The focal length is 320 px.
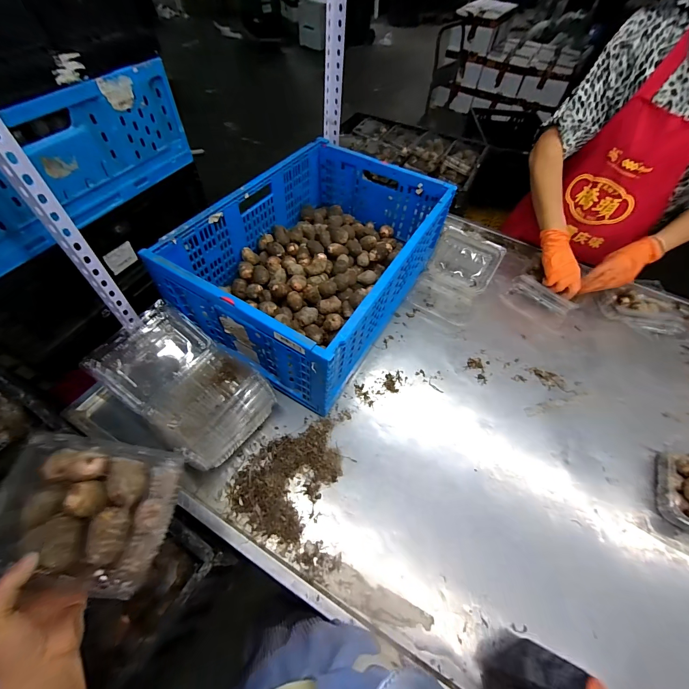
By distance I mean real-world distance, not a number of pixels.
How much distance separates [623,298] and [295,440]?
3.070ft

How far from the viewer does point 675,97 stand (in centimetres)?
66.5

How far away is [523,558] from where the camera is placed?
0.537 meters

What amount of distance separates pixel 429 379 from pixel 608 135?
71.6 cm

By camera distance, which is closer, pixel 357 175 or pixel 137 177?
pixel 137 177

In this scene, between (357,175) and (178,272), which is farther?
(357,175)

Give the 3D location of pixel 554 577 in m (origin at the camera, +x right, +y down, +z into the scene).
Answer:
(0.346, 0.384, 0.524)

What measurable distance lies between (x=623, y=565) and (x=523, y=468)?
201mm

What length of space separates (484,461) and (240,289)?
0.641 m

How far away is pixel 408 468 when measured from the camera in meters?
0.604

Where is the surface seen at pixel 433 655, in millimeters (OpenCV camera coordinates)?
(128, 446, 456)

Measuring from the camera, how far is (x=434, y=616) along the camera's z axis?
0.482 metres

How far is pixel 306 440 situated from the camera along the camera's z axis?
60.4 cm

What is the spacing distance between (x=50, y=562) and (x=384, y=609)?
430 millimetres

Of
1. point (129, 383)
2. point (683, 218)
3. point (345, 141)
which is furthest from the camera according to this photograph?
point (345, 141)

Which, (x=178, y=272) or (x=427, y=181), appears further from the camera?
(x=427, y=181)

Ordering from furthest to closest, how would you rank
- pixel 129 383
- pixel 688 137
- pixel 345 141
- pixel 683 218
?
1. pixel 345 141
2. pixel 683 218
3. pixel 688 137
4. pixel 129 383

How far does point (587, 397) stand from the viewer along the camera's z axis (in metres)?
0.705

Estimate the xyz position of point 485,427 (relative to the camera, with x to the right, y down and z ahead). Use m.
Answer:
(0.293, 0.172, 0.661)

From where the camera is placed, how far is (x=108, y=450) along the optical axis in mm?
355

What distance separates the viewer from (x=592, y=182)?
800 millimetres

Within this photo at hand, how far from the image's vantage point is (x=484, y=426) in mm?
662

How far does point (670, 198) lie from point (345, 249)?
784mm
